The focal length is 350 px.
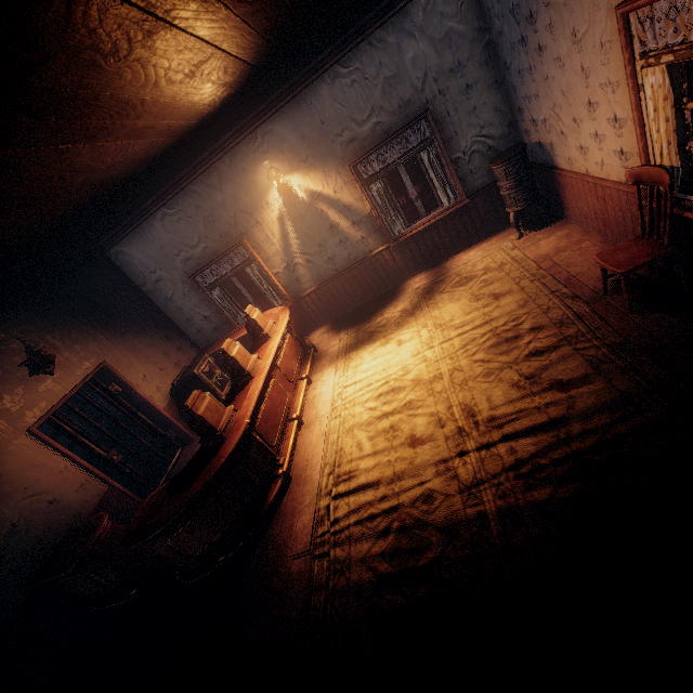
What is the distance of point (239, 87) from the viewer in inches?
164

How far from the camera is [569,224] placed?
5.40 metres

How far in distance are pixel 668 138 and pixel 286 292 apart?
615 cm

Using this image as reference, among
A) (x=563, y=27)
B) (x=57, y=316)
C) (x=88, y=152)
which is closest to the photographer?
(x=88, y=152)

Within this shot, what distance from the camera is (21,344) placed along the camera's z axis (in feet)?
17.0

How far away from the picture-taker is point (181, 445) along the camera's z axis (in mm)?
7238

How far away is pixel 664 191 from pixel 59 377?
310 inches

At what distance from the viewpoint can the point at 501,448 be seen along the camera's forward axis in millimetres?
3148

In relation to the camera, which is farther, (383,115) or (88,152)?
(383,115)

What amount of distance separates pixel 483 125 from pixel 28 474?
8494 mm

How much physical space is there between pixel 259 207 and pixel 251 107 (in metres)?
1.62

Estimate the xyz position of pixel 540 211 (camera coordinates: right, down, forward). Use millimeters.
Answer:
(3497, -2426, 6234)

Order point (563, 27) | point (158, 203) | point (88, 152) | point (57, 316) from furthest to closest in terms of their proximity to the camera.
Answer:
1. point (158, 203)
2. point (57, 316)
3. point (563, 27)
4. point (88, 152)

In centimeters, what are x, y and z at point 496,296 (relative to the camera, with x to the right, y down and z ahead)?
(215, -72, 497)

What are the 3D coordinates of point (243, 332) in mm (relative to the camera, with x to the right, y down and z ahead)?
(-2204, -289, 7387)

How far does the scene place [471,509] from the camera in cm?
288

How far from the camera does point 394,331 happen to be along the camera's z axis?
230 inches

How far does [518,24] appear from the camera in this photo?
425cm

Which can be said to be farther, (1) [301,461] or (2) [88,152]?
(1) [301,461]

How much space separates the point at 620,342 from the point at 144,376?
293 inches

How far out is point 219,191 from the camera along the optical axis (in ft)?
21.3

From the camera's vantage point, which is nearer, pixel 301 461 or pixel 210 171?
pixel 301 461

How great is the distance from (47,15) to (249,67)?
275 centimetres
